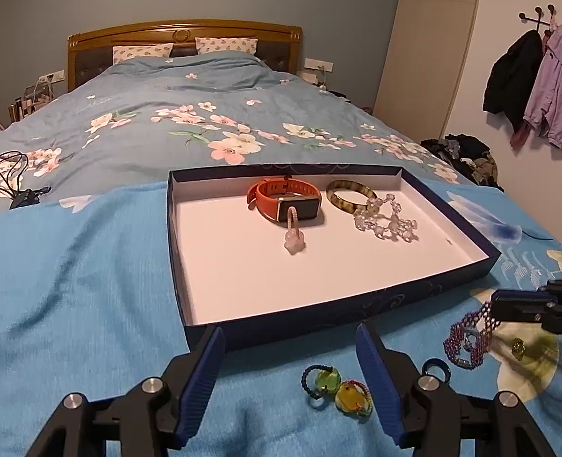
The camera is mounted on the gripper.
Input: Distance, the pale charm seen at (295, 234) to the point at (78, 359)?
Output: 18.9 centimeters
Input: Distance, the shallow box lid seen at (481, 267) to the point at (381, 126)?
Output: 99.6 centimeters
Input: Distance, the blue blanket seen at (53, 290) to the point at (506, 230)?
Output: 54.2 centimeters
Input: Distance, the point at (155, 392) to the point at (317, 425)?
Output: 10.0 centimeters
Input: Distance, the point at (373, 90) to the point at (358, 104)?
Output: 21.2 centimeters
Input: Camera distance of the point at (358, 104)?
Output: 250.0 centimeters
